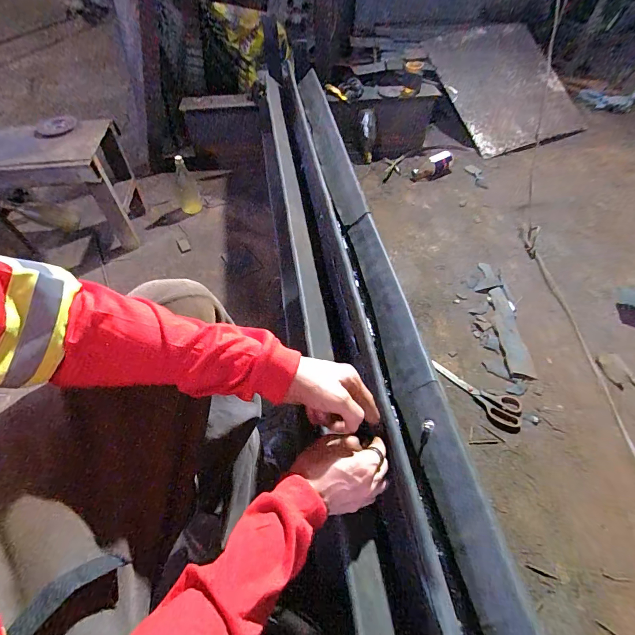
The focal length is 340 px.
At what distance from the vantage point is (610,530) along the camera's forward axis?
2.038ft

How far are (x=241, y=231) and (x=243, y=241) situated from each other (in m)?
0.054

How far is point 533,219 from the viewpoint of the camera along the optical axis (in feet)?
3.710

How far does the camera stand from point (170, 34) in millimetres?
1473

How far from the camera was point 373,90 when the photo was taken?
1.259 meters

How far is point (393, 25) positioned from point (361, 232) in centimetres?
143.4

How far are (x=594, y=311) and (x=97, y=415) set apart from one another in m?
1.123

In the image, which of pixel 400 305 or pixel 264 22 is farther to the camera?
pixel 264 22

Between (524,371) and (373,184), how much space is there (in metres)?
0.877

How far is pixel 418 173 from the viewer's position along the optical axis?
1.313m

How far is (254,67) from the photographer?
137.5 centimetres

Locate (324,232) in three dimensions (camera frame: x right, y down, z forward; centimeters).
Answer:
(1.4, -18.3, 74.2)

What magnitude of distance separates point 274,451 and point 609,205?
1.352 meters

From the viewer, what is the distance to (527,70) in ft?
4.710

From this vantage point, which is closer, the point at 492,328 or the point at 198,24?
the point at 492,328

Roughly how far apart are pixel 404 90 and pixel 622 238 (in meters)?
0.875

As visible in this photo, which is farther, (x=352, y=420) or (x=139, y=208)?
(x=139, y=208)

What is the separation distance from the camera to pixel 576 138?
4.709 feet

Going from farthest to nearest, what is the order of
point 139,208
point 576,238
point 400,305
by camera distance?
point 139,208, point 576,238, point 400,305

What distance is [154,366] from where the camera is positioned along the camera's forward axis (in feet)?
1.052

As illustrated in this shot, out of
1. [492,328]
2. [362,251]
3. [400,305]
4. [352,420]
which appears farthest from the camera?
[492,328]

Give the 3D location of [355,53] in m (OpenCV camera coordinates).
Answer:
(0.167, -1.164, 1.510)

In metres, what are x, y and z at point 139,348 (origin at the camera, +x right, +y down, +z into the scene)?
(-0.162, 0.028, 0.313)
